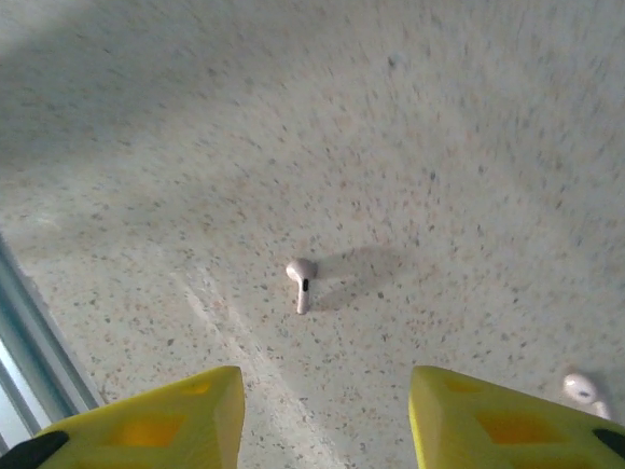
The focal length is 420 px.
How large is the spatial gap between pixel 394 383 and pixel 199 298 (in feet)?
0.42

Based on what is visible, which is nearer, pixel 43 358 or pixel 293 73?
pixel 293 73

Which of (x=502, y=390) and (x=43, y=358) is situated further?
(x=43, y=358)

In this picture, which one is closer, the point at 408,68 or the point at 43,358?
the point at 408,68

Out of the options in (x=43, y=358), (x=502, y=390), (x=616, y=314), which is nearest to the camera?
(x=502, y=390)

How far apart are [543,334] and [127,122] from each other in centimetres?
28.8

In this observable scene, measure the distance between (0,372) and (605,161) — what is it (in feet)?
1.35

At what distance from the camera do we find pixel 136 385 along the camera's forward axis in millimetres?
276

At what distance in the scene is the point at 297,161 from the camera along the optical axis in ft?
0.85

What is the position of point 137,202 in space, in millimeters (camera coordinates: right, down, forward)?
(-116, -22, 281)

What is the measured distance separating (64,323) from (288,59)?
0.23m

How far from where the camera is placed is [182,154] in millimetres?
275

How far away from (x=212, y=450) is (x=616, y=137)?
0.819ft

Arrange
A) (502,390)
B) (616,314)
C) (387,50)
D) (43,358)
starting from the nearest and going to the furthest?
1. (502,390)
2. (616,314)
3. (387,50)
4. (43,358)

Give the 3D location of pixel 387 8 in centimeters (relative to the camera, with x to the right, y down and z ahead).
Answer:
(4.5, -13.6, 24.9)

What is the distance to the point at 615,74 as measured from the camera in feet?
0.73

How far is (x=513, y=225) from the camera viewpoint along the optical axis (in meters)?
0.23

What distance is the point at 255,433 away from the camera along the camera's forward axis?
0.844 feet

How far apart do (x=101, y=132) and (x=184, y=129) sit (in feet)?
0.20

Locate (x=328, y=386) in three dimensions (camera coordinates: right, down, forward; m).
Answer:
(0.009, 0.089, 0.249)

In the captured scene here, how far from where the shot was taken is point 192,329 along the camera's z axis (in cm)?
26.9

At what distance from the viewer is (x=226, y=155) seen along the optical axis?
268 millimetres

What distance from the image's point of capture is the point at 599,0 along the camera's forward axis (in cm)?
22.4
